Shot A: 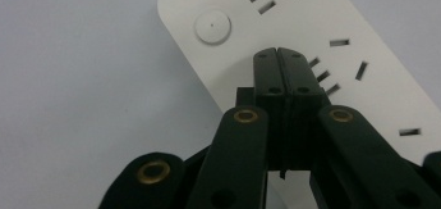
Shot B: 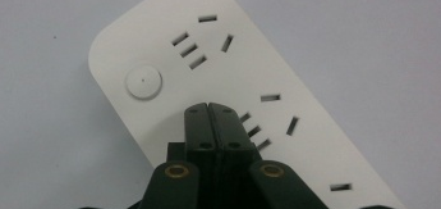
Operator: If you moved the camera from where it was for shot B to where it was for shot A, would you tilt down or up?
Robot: down
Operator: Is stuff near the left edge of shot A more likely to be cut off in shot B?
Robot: yes
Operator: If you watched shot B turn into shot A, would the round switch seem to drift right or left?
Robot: right
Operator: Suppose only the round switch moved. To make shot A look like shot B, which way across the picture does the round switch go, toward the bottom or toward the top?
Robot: toward the bottom
